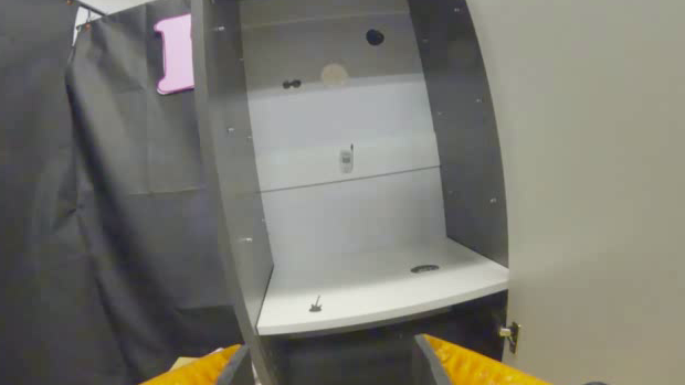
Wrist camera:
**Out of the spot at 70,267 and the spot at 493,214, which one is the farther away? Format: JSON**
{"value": "spot at 70,267"}

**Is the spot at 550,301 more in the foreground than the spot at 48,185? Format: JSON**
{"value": true}

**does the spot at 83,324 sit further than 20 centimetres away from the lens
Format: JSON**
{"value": true}

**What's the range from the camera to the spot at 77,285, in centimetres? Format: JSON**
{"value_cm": 42}

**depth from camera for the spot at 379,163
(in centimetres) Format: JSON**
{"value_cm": 36}

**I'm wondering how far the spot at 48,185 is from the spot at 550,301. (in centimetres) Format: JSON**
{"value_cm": 64}

